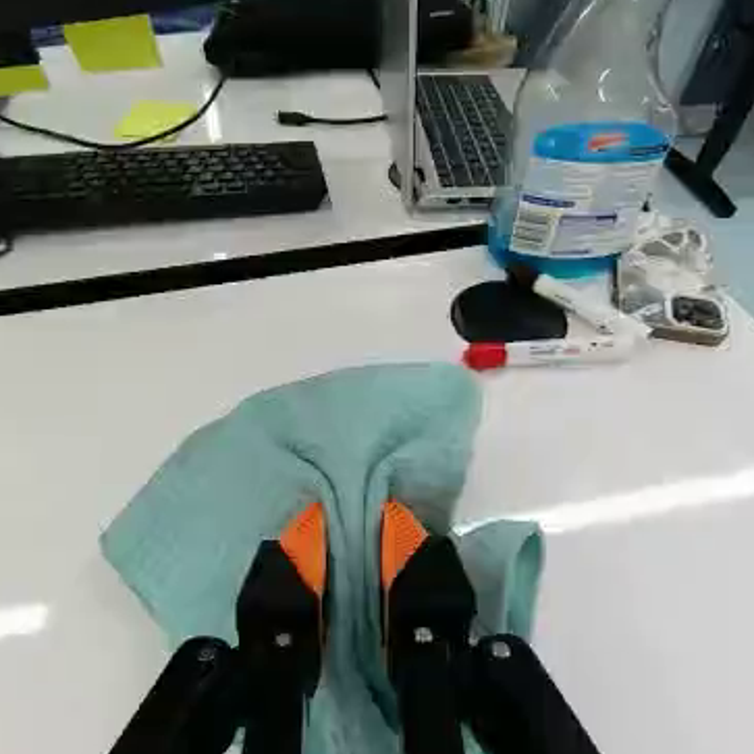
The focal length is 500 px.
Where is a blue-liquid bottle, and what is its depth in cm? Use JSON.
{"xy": [595, 117], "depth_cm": 32.0}
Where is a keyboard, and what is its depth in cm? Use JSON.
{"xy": [77, 190], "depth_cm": 44.4}
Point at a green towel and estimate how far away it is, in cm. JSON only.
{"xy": [352, 439], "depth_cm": 17.1}
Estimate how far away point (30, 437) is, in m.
0.33
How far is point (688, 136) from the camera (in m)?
2.08
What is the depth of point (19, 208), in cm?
43.3
